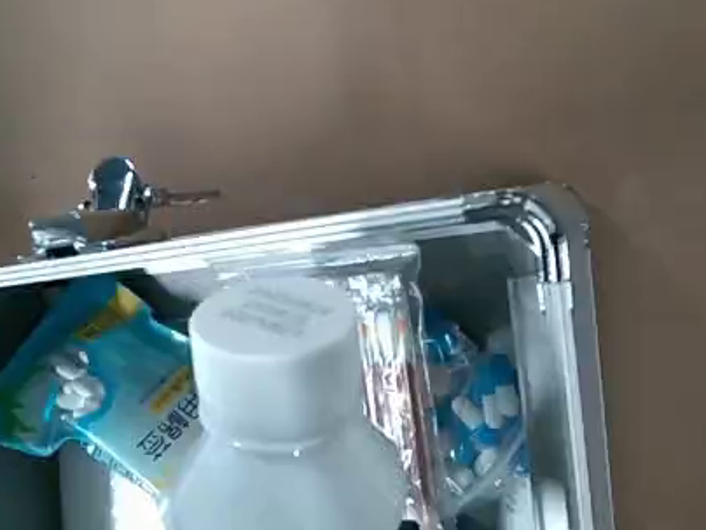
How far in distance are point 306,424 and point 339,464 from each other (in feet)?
0.035

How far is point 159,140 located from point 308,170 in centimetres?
7.3

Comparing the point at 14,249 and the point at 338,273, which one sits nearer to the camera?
the point at 338,273

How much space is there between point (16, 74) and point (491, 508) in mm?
289

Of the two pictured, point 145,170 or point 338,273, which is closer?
point 338,273

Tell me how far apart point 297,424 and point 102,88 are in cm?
25.1

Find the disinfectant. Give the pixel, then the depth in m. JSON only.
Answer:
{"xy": [283, 467], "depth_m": 0.109}

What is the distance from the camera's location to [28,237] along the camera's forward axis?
0.337 metres

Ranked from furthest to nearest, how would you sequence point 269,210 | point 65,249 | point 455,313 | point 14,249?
point 14,249
point 269,210
point 455,313
point 65,249

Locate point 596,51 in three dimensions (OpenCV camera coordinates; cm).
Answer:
(8.3, -7.2, 23.6)

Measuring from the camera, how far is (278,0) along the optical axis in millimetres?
274

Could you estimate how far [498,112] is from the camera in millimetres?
250

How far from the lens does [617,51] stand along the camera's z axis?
234mm

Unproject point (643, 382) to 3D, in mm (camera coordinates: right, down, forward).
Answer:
(105, 43, 244)

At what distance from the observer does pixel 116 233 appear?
181mm

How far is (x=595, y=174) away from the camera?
24.1cm

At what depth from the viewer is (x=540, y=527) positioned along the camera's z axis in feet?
0.474

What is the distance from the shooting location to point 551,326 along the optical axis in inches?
5.32
